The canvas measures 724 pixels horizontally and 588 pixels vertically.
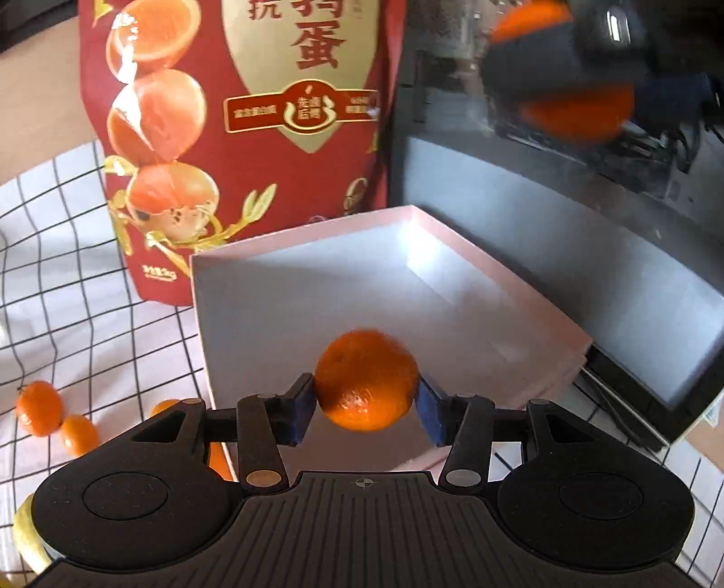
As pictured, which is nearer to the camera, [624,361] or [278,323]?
[624,361]

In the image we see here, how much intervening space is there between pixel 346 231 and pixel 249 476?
0.769 ft

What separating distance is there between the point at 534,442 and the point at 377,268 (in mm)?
254

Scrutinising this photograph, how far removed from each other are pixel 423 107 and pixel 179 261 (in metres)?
0.29

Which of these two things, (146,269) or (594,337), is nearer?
(594,337)

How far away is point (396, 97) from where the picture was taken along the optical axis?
0.29 metres

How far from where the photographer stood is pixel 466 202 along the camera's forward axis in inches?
10.63

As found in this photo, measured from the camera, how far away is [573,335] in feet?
0.56

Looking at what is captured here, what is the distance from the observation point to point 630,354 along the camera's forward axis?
0.17 meters

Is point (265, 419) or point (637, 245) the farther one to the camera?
point (637, 245)

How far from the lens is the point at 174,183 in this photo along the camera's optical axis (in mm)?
212

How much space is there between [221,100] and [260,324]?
17.4cm

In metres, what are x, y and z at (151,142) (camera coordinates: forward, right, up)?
(0.192, -0.153, 0.113)

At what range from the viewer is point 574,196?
0.609 ft

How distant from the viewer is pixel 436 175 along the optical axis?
28.9 cm

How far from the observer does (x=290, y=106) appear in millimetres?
209

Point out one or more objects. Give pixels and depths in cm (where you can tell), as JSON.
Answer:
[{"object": "open pink box", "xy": [294, 235], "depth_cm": 25.6}, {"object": "tall red snack bag", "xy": [235, 113], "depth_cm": 19.8}, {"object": "checked cloth", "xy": [68, 272]}, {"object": "dark monitor screen", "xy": [588, 226], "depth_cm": 17.8}, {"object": "tangerine", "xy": [367, 380], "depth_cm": 12.1}]

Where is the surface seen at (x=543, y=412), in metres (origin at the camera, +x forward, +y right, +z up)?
(0.084, 0.052, -0.033)
